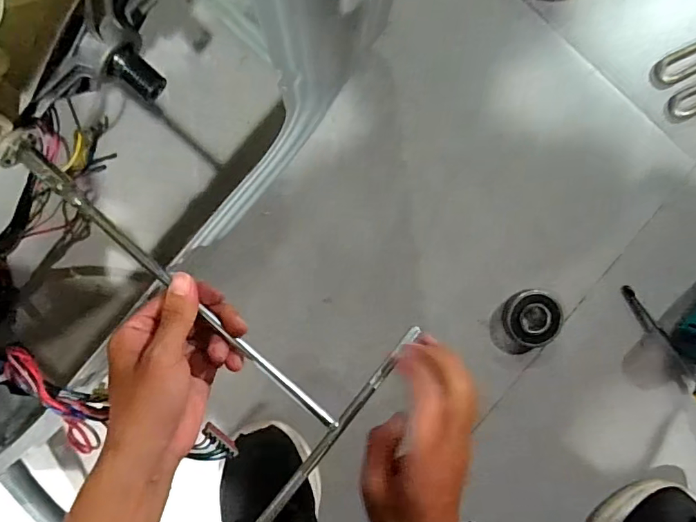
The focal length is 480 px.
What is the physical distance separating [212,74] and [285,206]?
0.471 feet

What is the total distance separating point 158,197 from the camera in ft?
1.592

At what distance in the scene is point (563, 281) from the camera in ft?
1.667

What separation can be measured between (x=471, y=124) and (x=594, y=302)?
0.234m

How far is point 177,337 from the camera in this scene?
30.1 centimetres

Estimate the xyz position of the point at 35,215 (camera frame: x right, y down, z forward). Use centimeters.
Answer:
(-29.8, -4.1, 46.6)

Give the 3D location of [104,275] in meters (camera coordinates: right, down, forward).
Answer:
(-0.248, 0.017, 0.488)

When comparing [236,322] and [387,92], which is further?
[387,92]

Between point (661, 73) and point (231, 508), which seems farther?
point (661, 73)

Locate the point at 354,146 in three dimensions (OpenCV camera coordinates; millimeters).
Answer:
(7, -114, 497)

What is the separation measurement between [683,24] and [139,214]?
0.583 m

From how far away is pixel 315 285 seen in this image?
1.672ft

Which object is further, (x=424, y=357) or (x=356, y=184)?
(x=356, y=184)

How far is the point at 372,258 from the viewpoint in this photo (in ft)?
1.681

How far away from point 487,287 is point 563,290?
0.273ft

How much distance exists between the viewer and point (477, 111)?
48.9 centimetres

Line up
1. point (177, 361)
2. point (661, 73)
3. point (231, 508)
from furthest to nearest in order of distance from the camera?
1. point (661, 73)
2. point (231, 508)
3. point (177, 361)

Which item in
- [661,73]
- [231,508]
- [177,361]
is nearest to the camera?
[177,361]

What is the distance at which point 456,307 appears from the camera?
1.669 feet

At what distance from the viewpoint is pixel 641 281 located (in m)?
0.504

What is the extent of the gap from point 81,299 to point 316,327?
23.9cm

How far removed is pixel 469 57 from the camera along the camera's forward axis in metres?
0.484

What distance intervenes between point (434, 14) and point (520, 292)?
0.945ft
